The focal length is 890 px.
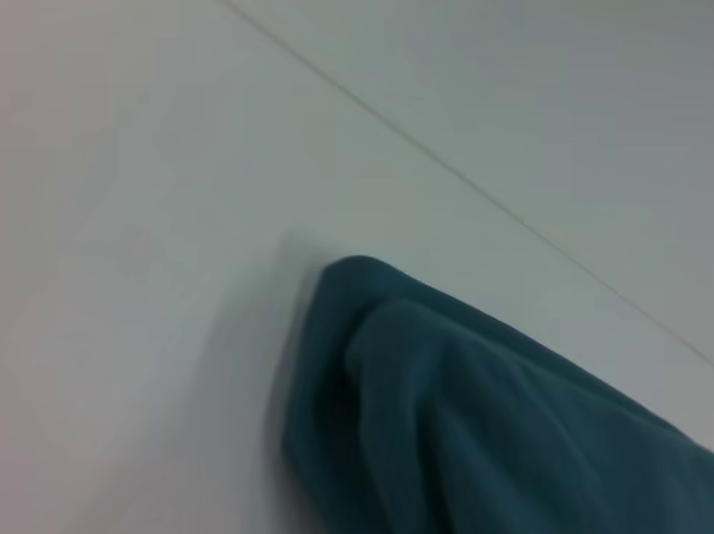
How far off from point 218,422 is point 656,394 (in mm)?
218

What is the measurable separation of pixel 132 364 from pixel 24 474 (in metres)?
0.041

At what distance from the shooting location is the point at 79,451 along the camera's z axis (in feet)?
0.672

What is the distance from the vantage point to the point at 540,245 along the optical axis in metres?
0.388

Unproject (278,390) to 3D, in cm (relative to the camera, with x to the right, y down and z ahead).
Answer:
(-2.2, 3.5, 25.2)

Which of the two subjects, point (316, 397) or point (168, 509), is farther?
point (316, 397)

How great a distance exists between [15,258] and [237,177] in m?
0.087

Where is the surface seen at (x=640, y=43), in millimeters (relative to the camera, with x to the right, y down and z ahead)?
(192, -152, 613)

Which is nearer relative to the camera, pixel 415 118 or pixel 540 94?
pixel 415 118

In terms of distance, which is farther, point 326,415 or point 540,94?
point 540,94

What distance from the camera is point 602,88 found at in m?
0.528

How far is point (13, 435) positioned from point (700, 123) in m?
0.521

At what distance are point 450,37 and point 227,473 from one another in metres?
0.283

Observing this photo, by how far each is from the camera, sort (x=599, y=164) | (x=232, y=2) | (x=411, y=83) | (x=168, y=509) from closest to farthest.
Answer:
(x=168, y=509) → (x=232, y=2) → (x=411, y=83) → (x=599, y=164)

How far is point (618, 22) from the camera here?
1.997 ft

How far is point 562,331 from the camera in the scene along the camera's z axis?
0.362 meters

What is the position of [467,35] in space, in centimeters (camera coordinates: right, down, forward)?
(5.6, -11.8, 45.4)

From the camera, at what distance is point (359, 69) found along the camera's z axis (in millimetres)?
372

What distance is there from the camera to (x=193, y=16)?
1.048 ft

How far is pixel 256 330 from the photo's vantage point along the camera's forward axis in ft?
0.849

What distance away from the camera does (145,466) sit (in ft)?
0.701

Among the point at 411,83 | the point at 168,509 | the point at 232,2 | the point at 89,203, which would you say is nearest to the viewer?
the point at 168,509

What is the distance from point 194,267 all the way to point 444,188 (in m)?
0.140
